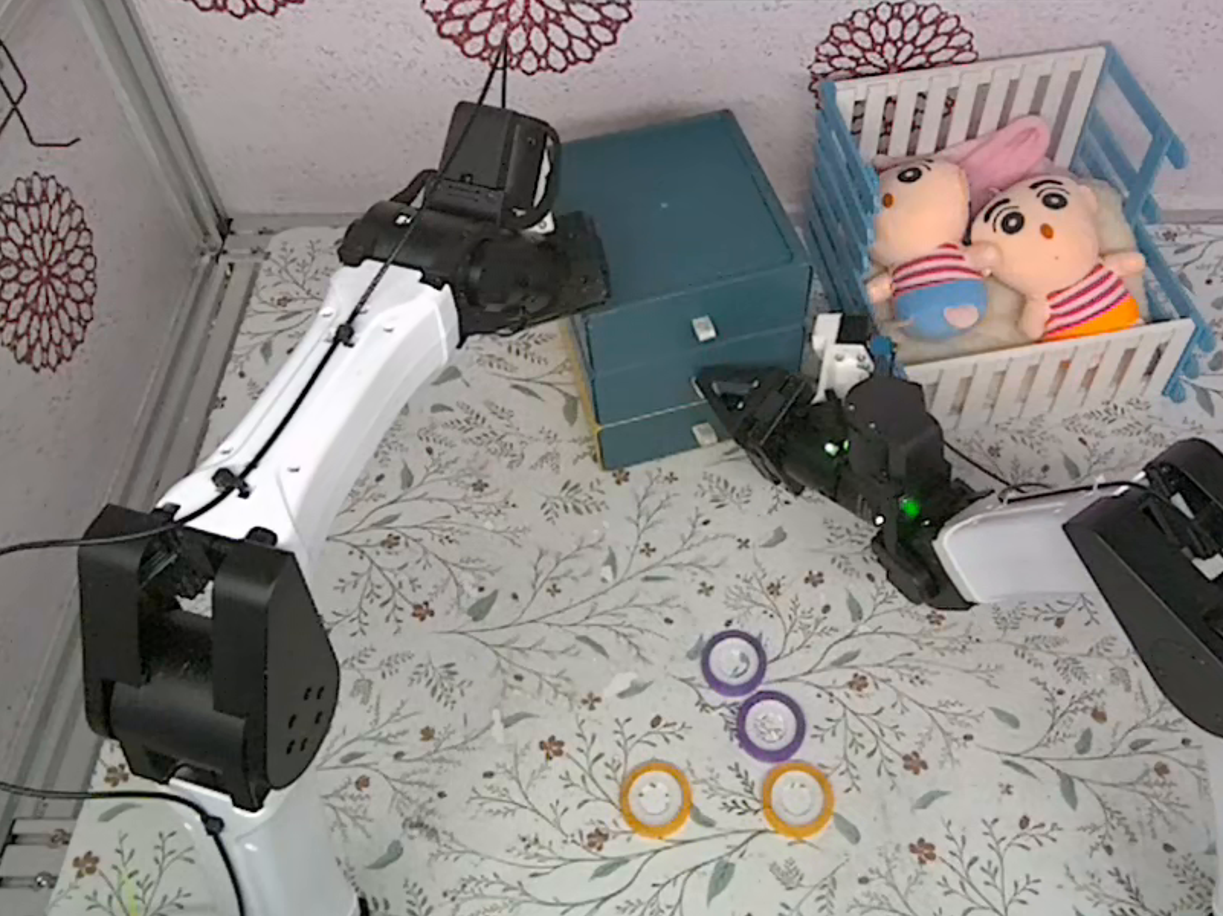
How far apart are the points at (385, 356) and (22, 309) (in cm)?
55.9
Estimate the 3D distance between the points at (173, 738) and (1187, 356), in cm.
88.9
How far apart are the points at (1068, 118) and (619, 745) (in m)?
0.748
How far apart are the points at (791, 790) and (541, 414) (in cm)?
41.3
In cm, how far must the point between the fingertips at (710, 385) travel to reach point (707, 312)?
7.2
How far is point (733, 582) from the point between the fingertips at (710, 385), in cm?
17.0
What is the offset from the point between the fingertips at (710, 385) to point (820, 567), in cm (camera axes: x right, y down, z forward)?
9.5, 15.7, 1.9
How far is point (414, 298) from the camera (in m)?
0.592
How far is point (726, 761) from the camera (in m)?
0.876
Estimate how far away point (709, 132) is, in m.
1.007
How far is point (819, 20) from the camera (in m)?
1.110
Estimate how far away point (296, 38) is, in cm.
110.4
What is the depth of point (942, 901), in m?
0.810
